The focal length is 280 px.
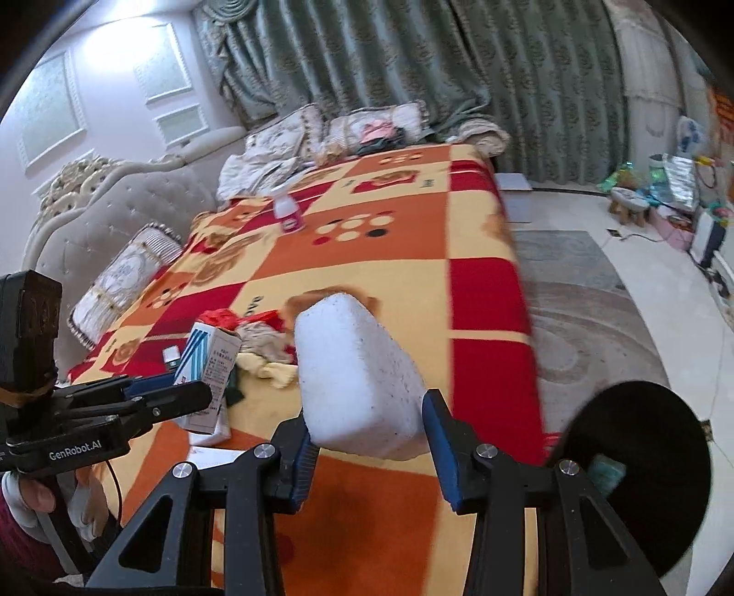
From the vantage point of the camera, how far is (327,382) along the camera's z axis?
8.9 centimetres

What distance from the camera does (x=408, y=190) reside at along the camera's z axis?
0.566 m

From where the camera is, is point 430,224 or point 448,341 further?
point 430,224

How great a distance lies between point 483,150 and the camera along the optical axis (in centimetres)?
99.8

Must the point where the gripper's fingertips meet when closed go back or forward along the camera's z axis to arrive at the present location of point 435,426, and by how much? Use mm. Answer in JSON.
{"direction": "back", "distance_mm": 36}

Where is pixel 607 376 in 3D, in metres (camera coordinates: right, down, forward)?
(0.698, 0.147, 0.603)

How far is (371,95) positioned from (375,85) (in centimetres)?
7.9

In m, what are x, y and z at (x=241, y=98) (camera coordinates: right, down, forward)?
(-1.039, -1.849, 1.559)

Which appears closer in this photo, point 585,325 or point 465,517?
point 465,517

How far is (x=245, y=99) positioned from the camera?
1562mm

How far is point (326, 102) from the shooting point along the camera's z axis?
4.875 feet

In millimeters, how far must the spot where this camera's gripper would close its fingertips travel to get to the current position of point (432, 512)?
105

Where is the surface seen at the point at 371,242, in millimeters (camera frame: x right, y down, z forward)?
(4, -132, 433)

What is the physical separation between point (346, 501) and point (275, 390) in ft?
0.458

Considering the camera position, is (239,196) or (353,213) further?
(239,196)

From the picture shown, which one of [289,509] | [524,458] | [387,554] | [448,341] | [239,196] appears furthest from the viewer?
[239,196]

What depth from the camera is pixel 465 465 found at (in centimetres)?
7.1

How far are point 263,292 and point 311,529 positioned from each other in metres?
0.347

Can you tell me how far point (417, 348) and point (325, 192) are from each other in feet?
2.074

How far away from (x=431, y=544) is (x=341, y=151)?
1.676 m

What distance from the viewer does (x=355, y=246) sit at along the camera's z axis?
436mm

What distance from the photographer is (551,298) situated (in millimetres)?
864

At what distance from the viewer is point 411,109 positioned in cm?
125.3

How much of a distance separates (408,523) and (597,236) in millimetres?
1552

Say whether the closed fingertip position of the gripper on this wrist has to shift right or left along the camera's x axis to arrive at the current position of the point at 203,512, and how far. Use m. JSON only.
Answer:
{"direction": "left", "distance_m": 0.048}

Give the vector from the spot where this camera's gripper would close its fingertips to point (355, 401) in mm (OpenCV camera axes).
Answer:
(-5, -14, -48)

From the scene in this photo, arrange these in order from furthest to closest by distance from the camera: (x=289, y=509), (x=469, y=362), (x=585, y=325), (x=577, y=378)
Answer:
(x=585, y=325) > (x=577, y=378) > (x=469, y=362) > (x=289, y=509)
